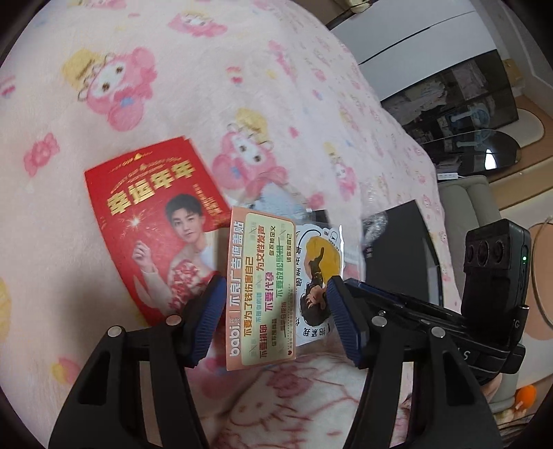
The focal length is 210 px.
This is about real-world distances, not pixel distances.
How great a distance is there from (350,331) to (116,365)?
0.285ft

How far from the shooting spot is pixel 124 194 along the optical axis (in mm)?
109

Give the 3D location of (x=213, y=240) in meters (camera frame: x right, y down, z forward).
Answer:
(-0.042, 0.009, 0.142)

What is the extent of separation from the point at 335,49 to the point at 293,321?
978mm

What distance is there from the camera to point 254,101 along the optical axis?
8.13 inches

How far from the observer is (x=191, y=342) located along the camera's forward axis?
0.064m

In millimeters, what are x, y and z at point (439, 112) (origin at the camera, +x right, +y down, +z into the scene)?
(1493, -1041, 1270)

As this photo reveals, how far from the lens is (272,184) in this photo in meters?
0.197

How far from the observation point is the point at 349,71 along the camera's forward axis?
2.088ft

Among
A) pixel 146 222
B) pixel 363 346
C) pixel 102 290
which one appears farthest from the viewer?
pixel 146 222

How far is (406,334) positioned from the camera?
6.5 cm

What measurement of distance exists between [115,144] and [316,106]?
324 mm

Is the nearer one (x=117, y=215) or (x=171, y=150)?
(x=117, y=215)

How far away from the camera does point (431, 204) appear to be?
2.675 ft

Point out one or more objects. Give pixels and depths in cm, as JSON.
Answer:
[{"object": "green-and-pink sticker sheet", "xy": [261, 294], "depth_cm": 13.0}, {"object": "pink cartoon blanket", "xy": [173, 69], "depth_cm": 13.9}, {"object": "red envelope", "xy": [156, 228], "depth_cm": 11.9}]

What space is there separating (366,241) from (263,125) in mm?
237

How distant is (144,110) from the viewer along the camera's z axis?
4.80 inches

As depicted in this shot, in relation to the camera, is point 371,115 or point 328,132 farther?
point 371,115
